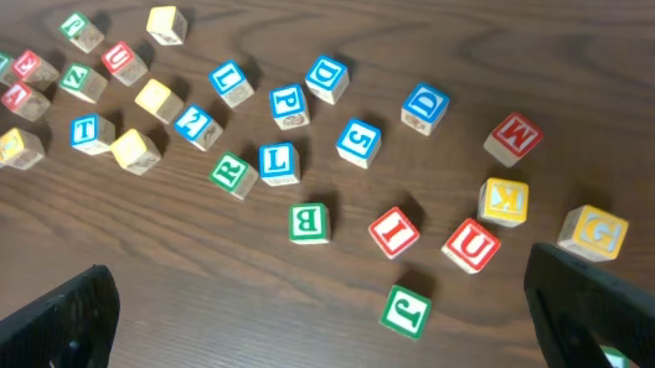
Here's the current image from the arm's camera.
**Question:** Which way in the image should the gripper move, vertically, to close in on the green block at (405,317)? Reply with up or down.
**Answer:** down

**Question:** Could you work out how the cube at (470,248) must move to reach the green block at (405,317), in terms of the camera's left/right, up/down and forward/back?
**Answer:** 2.0 inches left, then 1.9 inches down, then 0.3 inches back

